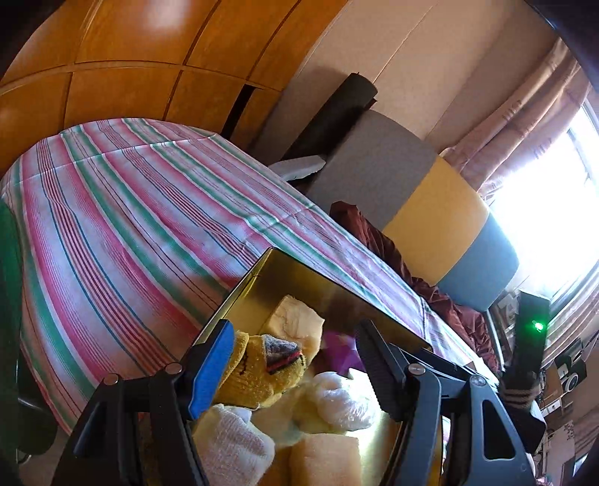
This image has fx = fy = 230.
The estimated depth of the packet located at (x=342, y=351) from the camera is twenty-three centimetres.
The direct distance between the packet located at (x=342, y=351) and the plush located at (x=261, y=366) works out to eleven centimetres.
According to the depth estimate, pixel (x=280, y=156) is one hundred twenty-five centimetres from the camera.
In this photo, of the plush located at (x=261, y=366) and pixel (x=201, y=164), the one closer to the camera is the plush located at (x=261, y=366).
